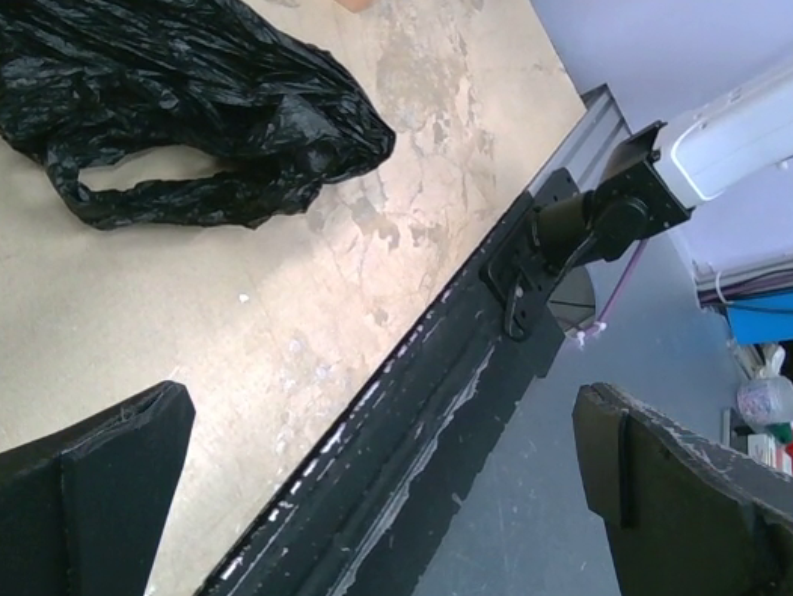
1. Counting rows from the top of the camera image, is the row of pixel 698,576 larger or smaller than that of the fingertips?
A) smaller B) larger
B
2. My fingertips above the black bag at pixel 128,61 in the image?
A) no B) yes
A
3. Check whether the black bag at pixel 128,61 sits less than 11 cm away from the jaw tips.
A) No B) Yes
A
